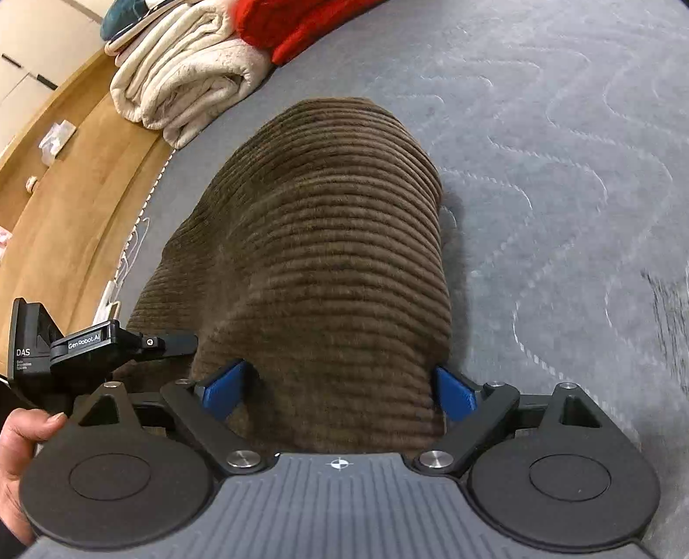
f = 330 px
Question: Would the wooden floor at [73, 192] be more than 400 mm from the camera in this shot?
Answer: yes

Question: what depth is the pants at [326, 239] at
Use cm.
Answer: 15.5 cm

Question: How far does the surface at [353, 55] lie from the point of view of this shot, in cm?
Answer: 53.7 cm

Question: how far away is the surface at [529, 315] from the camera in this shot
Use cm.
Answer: 17.3 cm

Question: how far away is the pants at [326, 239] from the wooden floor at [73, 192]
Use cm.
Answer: 110.9 cm

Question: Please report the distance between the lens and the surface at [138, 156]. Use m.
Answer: 1.013 m

